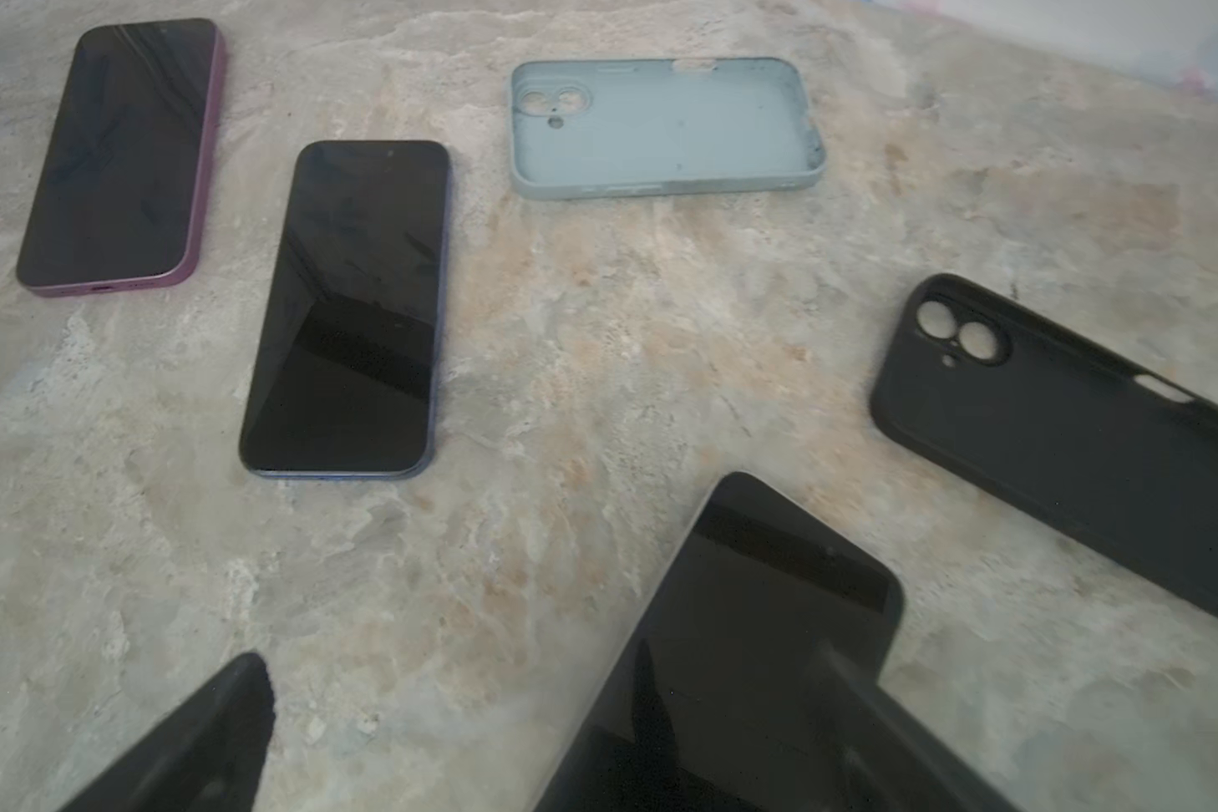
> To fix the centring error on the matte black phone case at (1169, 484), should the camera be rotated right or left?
Right
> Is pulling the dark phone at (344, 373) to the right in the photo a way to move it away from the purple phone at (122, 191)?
Yes
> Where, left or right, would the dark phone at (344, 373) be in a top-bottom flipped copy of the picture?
Left
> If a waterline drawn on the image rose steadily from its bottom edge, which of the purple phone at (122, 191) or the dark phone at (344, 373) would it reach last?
The purple phone
